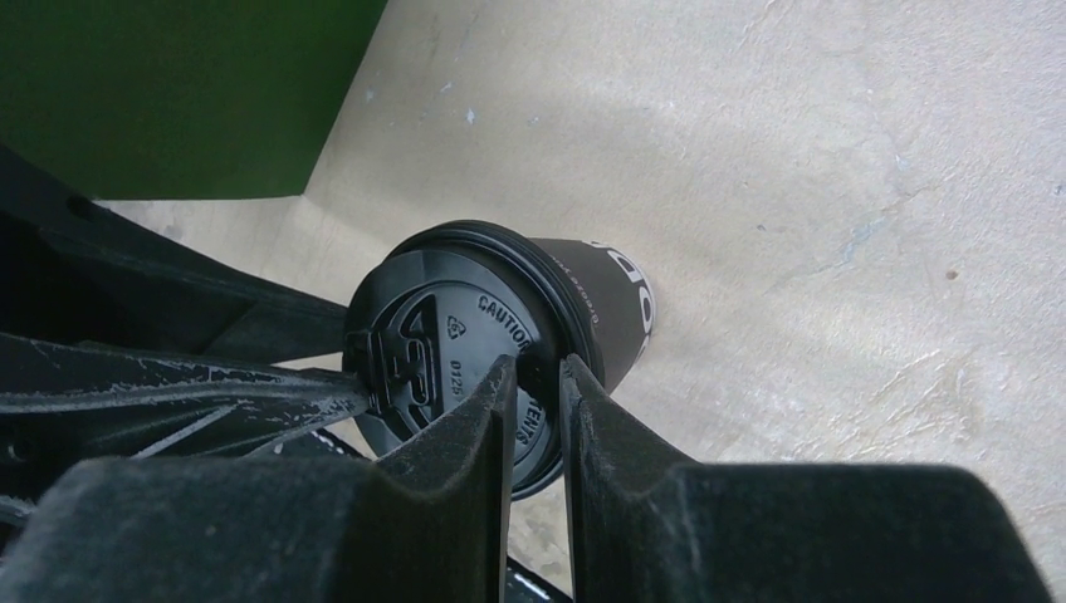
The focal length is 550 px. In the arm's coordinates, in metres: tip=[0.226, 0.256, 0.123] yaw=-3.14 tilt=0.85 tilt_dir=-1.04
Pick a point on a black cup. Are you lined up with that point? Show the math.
Black cup: pixel (479, 294)
Where the gripper would land if it went straight down: (611, 330)
Gap right in the image ≈ -0.017 m
Gap up in the image ≈ 0.019 m
Image right, in the arm's axes = (cos(yaw), sin(yaw)) = (cos(-3.14), sin(-3.14)) = (-1.000, -0.002)
Image up, in the arm's axes = (-sin(yaw), cos(yaw)) = (0.002, -1.000)
Move = gap right × image right + gap up × image up = -0.017 × (-1.000, -0.002) + 0.019 × (0.002, -1.000) = (0.017, -0.019) m
Goal = tip + move = (0.226, 0.256) + (0.017, -0.019) = (0.243, 0.237) m
Length of the move = √(0.017² + (-0.019)²) = 0.025 m
Lined up (within 0.02 m)? 0.025 ≥ 0.02, so no
